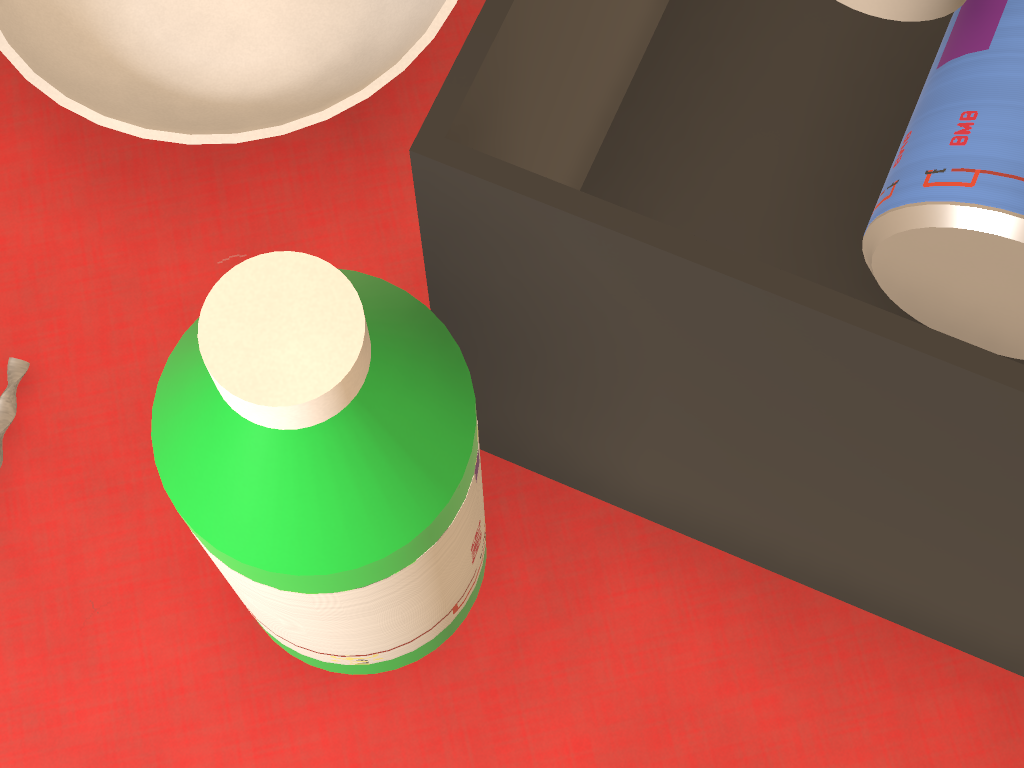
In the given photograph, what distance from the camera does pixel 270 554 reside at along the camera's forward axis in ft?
1.098

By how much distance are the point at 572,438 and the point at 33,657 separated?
6.15 inches

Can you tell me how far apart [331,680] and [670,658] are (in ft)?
0.295

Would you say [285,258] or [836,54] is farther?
[836,54]

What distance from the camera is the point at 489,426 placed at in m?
0.443

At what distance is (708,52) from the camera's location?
0.505 metres

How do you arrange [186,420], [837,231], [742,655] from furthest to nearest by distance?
1. [837,231]
2. [742,655]
3. [186,420]

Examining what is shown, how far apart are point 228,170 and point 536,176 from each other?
0.211m

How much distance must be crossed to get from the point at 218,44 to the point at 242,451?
22.0cm

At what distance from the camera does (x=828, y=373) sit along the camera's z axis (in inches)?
12.56

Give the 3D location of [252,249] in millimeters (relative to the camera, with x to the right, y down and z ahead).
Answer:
(-75, -39, 487)

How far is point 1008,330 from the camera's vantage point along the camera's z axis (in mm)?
450

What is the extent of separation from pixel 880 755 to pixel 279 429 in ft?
0.676

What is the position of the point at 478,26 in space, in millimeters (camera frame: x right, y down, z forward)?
(-6, -67, 316)

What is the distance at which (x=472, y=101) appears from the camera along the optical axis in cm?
31.8

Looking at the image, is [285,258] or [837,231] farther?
[837,231]

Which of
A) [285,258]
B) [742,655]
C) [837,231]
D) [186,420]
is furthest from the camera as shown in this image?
[837,231]

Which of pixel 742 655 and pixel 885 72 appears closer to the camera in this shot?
pixel 742 655

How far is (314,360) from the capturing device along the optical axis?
29.9cm

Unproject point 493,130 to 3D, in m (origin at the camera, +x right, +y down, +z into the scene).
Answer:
(-0.004, -0.052, 0.346)

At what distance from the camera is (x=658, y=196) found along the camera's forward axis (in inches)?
19.24

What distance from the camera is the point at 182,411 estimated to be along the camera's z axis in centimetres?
33.4

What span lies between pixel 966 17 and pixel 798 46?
0.220ft
